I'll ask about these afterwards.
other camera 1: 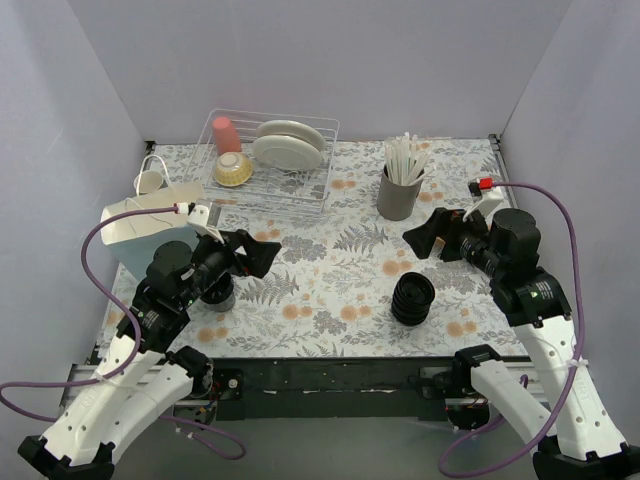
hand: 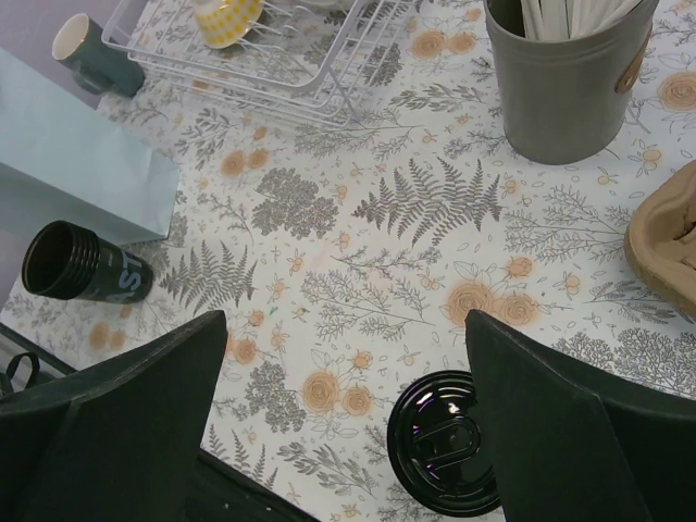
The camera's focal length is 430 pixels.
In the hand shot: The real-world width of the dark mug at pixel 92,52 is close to 8 centimeters.
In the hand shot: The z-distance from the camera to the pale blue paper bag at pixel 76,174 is 48 centimeters.
